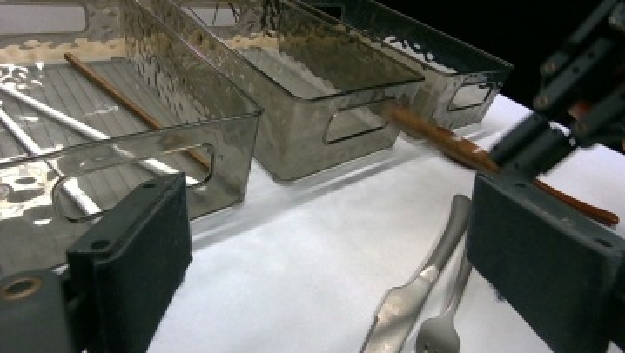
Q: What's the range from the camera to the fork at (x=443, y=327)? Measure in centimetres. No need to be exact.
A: 23 centimetres
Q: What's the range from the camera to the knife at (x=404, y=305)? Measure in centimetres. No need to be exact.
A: 24 centimetres
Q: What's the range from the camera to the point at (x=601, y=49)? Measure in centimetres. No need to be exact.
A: 21 centimetres
